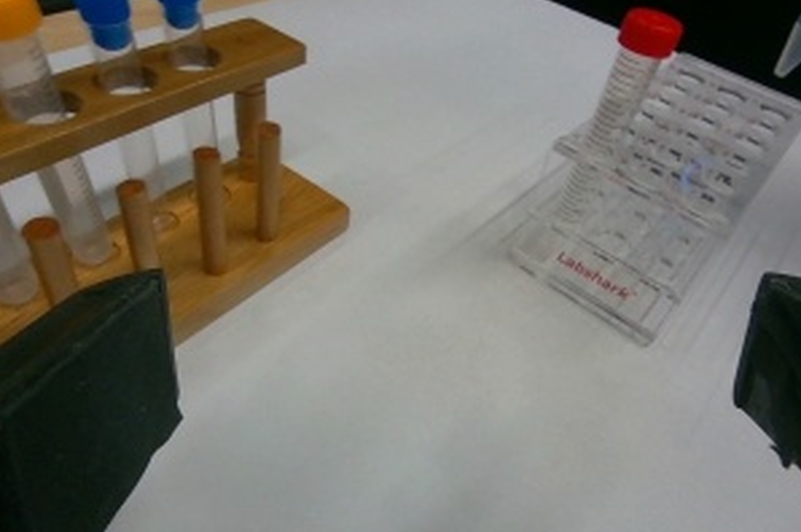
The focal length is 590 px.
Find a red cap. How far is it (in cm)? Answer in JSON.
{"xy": [651, 28], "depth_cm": 21.1}
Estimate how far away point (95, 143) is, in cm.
19.3
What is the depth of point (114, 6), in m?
0.180
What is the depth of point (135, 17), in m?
0.473
